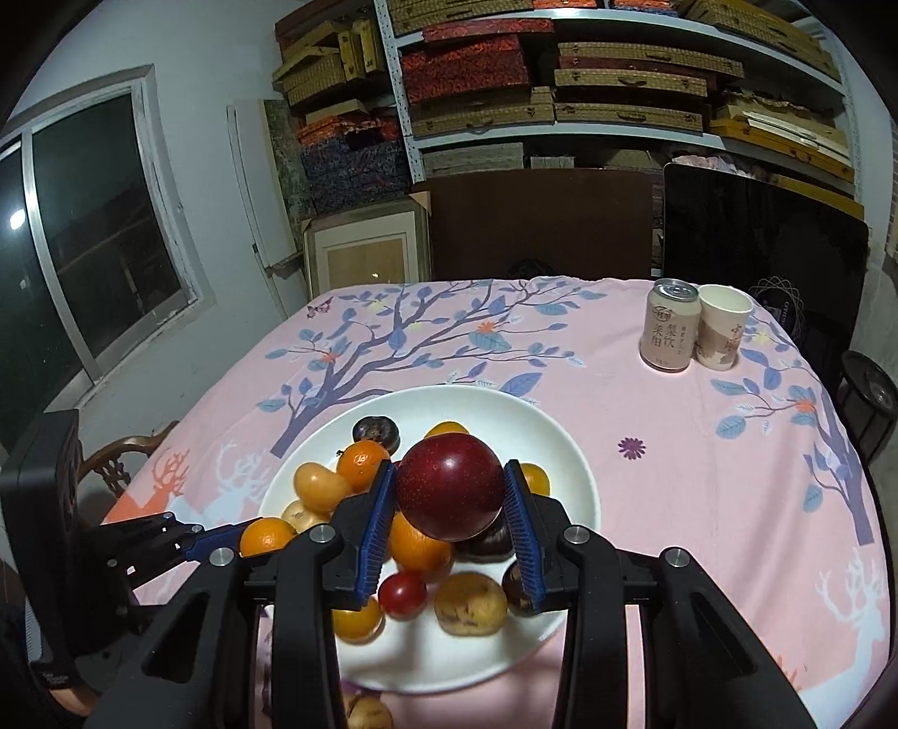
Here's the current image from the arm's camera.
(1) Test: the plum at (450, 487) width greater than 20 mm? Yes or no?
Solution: Yes
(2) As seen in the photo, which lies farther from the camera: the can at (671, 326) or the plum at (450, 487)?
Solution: It's the can.
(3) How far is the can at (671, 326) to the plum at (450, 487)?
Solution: About 12.4 in, straight-line.
